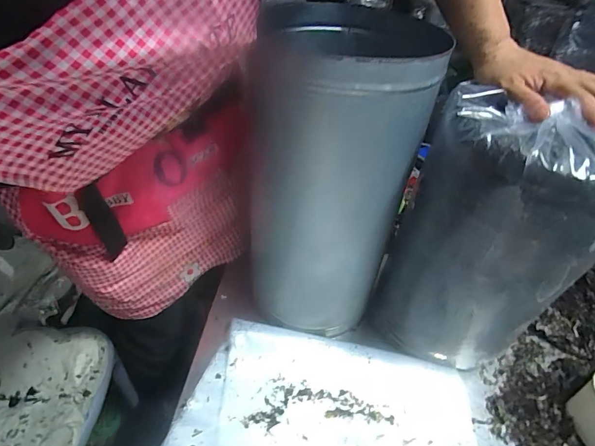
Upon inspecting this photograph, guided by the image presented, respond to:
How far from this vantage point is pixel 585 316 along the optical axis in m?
0.657

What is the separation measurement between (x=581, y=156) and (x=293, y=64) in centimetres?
35.8

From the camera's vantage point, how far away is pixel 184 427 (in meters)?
0.494

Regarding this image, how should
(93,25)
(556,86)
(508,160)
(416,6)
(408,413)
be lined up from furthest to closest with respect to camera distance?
(408,413)
(416,6)
(556,86)
(508,160)
(93,25)

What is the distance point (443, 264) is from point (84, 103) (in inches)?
15.84

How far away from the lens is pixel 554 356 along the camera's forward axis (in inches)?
24.31

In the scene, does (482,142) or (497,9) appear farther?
(497,9)

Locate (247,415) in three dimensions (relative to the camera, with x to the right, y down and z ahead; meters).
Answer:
(-0.069, 0.267, 0.512)

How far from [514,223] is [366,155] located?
0.559 feet

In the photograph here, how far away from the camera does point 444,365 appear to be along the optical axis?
586 millimetres

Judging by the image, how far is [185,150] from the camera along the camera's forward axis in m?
0.500

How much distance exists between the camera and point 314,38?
51.8 centimetres

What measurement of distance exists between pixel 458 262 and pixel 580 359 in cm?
35.5

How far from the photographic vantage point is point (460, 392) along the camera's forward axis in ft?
1.847

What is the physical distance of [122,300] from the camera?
2.006 ft

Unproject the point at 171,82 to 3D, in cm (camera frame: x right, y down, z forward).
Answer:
(-9.8, -11.0, 29.6)

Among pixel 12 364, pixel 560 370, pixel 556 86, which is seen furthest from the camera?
pixel 12 364

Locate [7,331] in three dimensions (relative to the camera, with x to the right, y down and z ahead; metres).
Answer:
(-0.537, 0.202, 0.691)

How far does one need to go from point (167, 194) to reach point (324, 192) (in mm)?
224

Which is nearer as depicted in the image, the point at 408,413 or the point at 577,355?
the point at 408,413

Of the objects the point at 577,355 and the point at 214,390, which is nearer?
the point at 214,390

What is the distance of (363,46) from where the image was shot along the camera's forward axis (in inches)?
20.17

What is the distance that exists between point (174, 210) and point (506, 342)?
1.843 ft
